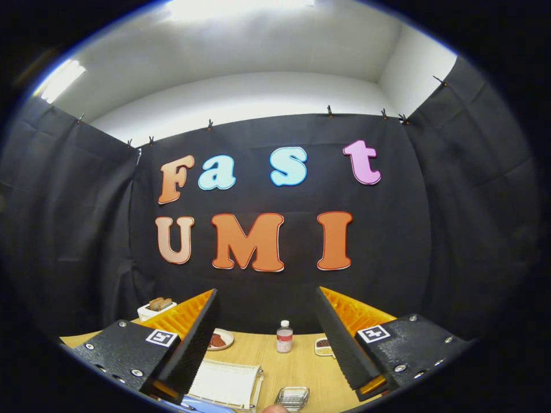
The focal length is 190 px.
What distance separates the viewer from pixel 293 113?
3.732 feet

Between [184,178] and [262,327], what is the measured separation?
98.6cm

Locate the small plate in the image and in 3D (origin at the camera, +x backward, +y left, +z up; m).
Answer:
(220, 339), at (-0.554, 0.215, -0.624)

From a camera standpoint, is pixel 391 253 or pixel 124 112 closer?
pixel 391 253

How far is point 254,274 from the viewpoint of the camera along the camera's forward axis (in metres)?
0.764

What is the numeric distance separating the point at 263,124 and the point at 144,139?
45.04 inches

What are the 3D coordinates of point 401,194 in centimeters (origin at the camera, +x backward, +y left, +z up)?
(-76.0, -60.9, 7.5)

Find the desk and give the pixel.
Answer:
[294, 361]

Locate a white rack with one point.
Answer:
[227, 383]

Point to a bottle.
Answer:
[284, 336]

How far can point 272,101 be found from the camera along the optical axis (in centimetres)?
120.8

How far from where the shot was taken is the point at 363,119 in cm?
92.2

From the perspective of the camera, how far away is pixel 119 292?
0.743 m

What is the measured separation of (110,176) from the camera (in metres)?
0.905

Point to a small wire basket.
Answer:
[293, 397]

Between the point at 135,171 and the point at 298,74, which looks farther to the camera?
the point at 298,74

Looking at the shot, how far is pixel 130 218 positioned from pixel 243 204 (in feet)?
2.783

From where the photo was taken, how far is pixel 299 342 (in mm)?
557

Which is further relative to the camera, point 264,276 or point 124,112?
point 124,112

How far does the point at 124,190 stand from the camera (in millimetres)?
1012

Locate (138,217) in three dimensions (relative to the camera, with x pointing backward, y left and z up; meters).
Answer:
(-0.988, 0.887, -0.070)

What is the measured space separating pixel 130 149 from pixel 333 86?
5.774ft
